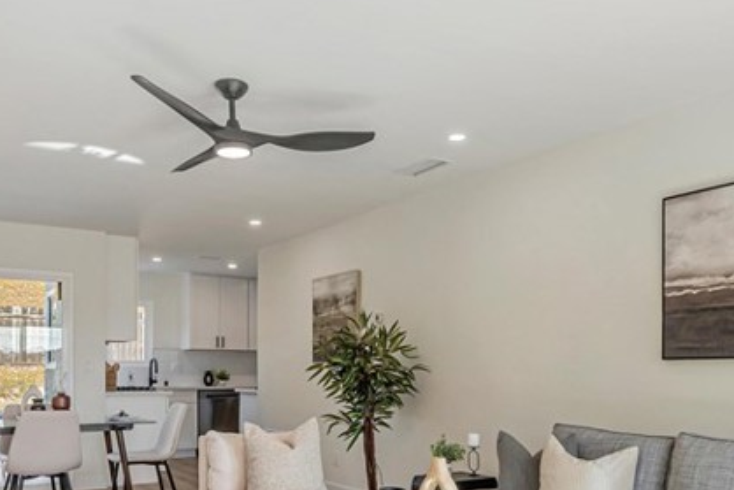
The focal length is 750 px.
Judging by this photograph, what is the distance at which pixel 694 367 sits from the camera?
145 inches

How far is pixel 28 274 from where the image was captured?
709 centimetres

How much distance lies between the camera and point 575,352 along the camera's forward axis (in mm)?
4351

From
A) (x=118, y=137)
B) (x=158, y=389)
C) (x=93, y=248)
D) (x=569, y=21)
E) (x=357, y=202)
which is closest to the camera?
(x=569, y=21)

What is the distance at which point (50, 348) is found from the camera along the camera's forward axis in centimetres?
713

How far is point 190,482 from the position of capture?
24.8 feet

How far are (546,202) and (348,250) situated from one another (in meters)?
2.35

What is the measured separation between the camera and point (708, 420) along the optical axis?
3.58 meters

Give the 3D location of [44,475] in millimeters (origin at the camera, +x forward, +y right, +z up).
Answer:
(4952, -2207, -1593)

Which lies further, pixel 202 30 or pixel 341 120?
pixel 341 120

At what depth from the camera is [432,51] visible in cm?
337

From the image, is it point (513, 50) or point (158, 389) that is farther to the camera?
point (158, 389)

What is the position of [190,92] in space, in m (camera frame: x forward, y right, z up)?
(3.73, -0.84, 0.69)

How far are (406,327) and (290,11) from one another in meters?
3.25

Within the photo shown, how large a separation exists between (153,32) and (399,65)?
106 centimetres

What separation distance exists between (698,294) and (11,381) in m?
6.04

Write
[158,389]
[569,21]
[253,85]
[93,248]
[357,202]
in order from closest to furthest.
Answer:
[569,21]
[253,85]
[357,202]
[93,248]
[158,389]

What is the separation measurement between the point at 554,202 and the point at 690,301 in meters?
1.18

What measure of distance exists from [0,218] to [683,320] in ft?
19.2

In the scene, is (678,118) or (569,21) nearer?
(569,21)

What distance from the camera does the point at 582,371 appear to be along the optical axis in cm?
429

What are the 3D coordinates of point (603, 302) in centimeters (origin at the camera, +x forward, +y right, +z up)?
(423, 134, -35)

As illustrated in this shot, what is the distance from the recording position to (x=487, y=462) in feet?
16.1
